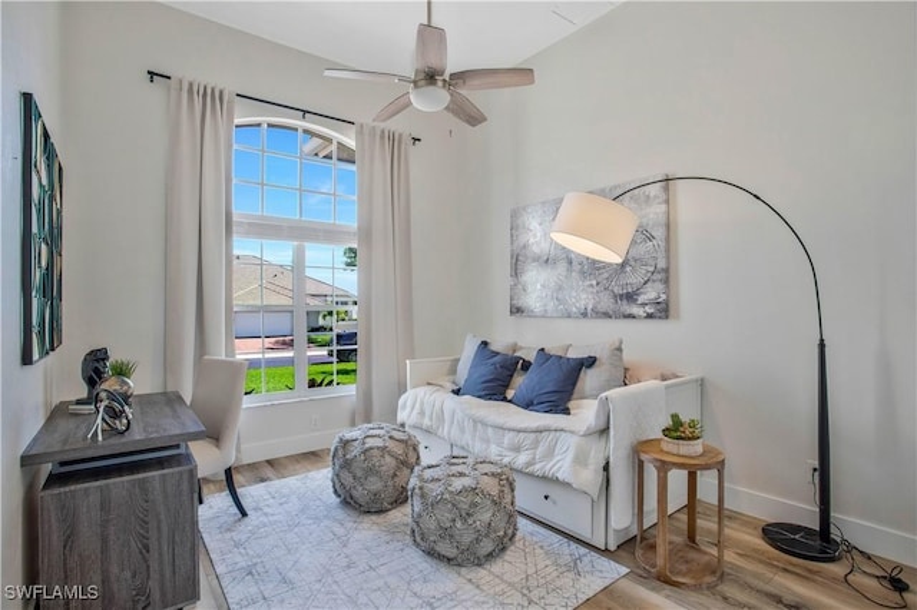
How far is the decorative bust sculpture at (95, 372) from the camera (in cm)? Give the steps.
Opposite edges: (94, 348), (91, 404)
Real size ≈ 28.9 cm
Apparent size = √((94 - 91)² + (404 - 348)²) = 56 px
Focal length ≈ 470 px
Distance from the camera = focal length × real size / apparent size = 470 × 28.9 / 56 = 242.6 cm
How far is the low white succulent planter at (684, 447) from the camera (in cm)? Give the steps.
Opposite edges: (660, 446), (703, 448)
Real size ≈ 19.8 cm
Apparent size = √((703 - 660)² + (448 - 446)²) = 43 px
Distance from the camera = focal length × real size / apparent size = 470 × 19.8 / 43 = 216.4 cm
